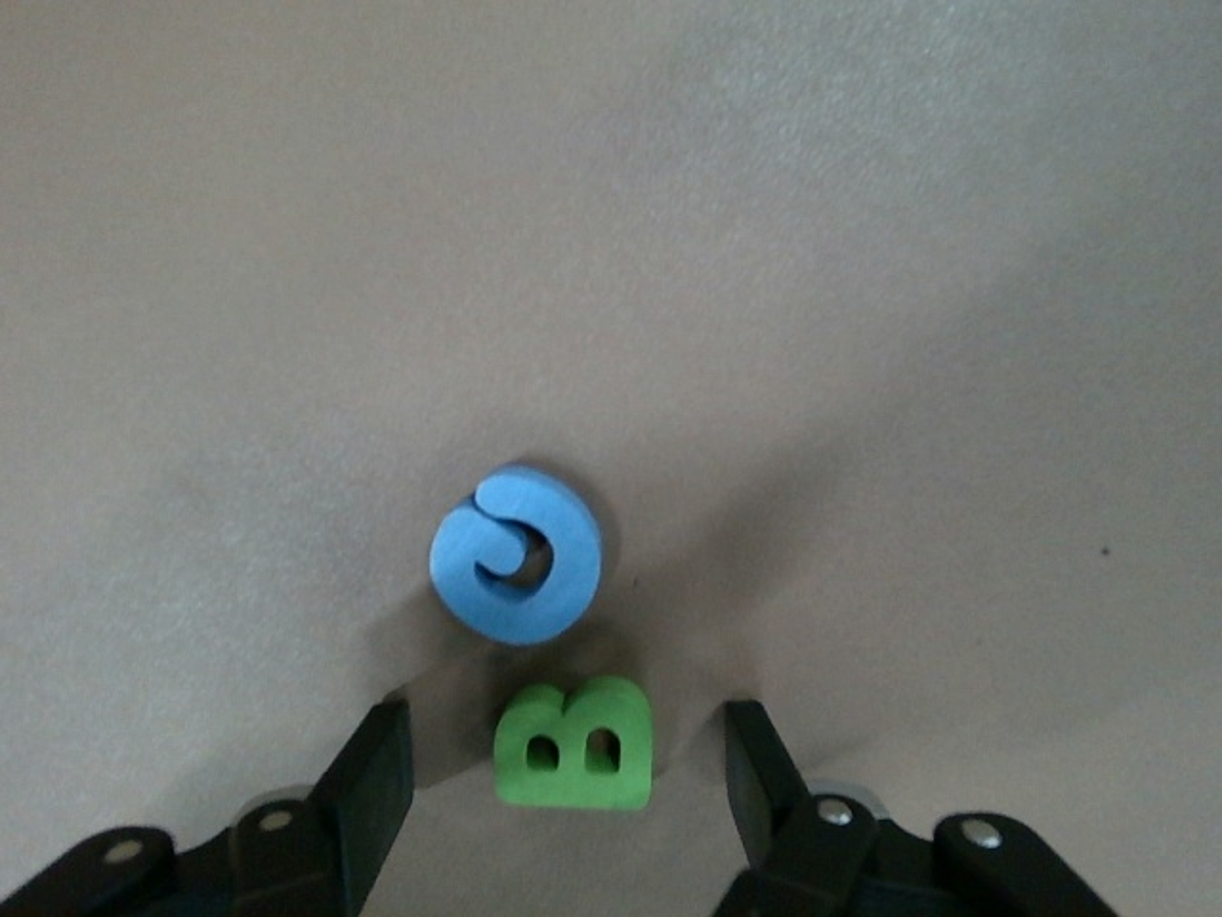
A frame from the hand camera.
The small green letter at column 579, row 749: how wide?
Approximately 0.030 m
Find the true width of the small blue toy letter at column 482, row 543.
Approximately 0.032 m
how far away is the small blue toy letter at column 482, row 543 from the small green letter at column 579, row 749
Approximately 0.045 m
